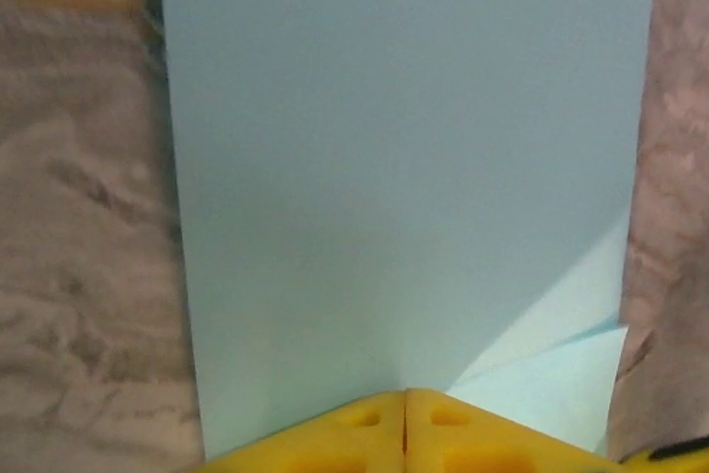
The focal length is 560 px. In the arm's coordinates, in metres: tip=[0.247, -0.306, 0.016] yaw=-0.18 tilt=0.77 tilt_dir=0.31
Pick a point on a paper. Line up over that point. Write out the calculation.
Paper: at (400, 124)
Where the gripper would land: (391, 415)
Error right in the image ≈ 0.001 m
Error up in the image ≈ 0.049 m
Image right, in the arm's axes = (cos(yaw), sin(yaw)) = (cos(-0.18), sin(-0.18)) = (0.984, -0.179)
Image up, in the arm's axes = (-sin(yaw), cos(yaw)) = (0.179, 0.984)
Move = error right × image right + error up × image up = 0.001 × (0.984, -0.179) + 0.049 × (0.179, 0.984) = (0.010, 0.048) m
New position = tip + move = (0.247, -0.306) + (0.010, 0.048) = (0.257, -0.258) m
Length of the move = √(0.010² + 0.048²) = 0.049 m
Lined up to begin with (within 0.02 m)? 0.049 ≥ 0.02, so no
